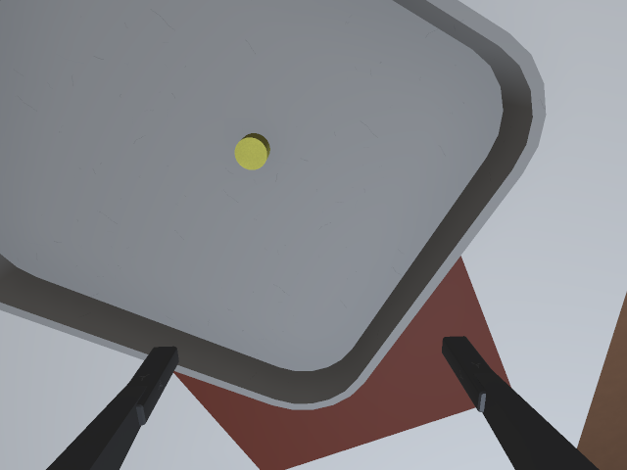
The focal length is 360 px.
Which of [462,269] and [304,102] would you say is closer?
[304,102]

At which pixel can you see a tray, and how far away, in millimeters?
(281, 238), 239 millimeters

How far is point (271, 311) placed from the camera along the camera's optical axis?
264 mm

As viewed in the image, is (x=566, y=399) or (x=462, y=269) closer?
(x=462, y=269)

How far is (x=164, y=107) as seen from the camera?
205 mm

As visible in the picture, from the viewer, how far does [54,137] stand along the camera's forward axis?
213mm

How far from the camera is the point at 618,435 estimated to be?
1.622m

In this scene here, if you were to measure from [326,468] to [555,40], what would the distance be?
379 mm

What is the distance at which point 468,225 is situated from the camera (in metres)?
0.204

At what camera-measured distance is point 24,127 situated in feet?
0.690

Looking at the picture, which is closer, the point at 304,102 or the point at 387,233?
the point at 304,102

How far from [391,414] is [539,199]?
0.692ft

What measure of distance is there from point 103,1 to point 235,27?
67 millimetres

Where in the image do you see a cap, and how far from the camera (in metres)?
(252, 151), 0.201 metres

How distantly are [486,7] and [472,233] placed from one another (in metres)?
0.119

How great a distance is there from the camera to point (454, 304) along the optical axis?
26.5cm

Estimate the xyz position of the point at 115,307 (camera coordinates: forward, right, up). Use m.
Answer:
(0.261, -0.143, -0.053)

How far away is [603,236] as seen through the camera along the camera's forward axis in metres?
0.242

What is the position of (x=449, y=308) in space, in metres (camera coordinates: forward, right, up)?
(0.266, 0.100, -0.054)
